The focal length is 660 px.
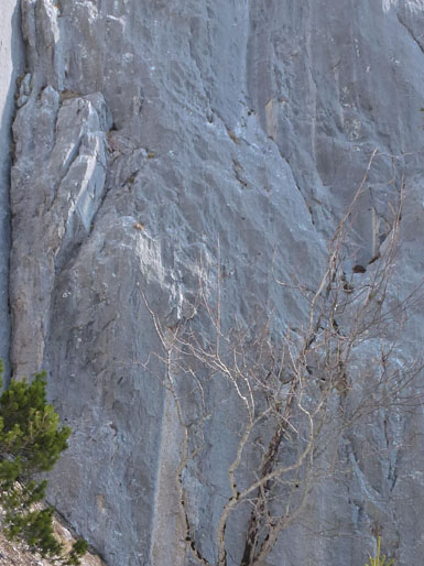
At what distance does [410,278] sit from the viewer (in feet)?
57.3

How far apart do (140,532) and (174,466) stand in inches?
65.5

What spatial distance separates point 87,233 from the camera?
17.2 metres

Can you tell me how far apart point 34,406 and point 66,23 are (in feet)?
49.9

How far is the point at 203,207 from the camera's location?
700 inches

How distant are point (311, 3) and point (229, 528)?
16210 millimetres

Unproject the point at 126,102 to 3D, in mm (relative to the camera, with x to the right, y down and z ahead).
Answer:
(-2498, -5117, 19722)

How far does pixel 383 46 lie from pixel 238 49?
432cm

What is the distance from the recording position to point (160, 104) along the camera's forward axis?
19.6m

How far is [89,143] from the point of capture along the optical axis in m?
18.3

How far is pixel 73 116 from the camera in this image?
62.3ft

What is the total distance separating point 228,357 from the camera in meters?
15.3

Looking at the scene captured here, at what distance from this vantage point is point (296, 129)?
66.1ft

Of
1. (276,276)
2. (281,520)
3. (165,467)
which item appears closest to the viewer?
(281,520)

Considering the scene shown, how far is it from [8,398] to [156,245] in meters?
8.16

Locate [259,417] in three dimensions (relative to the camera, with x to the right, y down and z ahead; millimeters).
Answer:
(591, 1694, 8218)

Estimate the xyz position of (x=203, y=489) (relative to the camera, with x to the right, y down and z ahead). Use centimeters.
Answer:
(-19, 462, 1447)

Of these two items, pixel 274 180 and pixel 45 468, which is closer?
pixel 45 468

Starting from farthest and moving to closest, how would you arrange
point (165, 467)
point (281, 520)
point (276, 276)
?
point (276, 276) > point (165, 467) > point (281, 520)

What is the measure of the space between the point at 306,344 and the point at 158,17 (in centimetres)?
1568

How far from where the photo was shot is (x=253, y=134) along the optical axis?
65.5ft

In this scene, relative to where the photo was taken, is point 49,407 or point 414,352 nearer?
point 49,407
